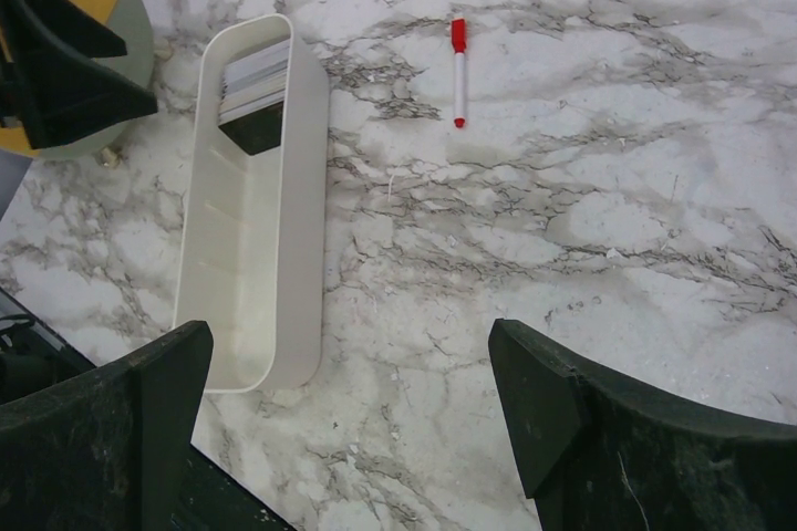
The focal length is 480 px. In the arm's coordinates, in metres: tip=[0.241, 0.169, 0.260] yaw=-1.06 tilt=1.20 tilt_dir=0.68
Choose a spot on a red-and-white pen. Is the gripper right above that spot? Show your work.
Red-and-white pen: at (458, 35)
Where the gripper would land: (485, 377)
Gap right in the picture: about 0.002 m
Gap up in the picture: about 0.302 m
Picture right, in the arm's axes = (cos(yaw), sin(yaw)) = (cos(-1.06), sin(-1.06)) = (0.489, -0.872)
Picture up, in the arm's axes = (-sin(yaw), cos(yaw)) = (0.872, 0.489)
Move = gap right * picture right + gap up * picture up = 0.002 * (0.489, -0.872) + 0.302 * (0.872, 0.489) = (0.264, 0.146) m
Goal = tip + move = (0.241, 0.169) + (0.264, 0.146) = (0.505, 0.315) m
Distance to move = sqrt(0.264^2 + 0.146^2) = 0.302 m
Lined up (within 0.02 m)? 0.302 >= 0.02, so no
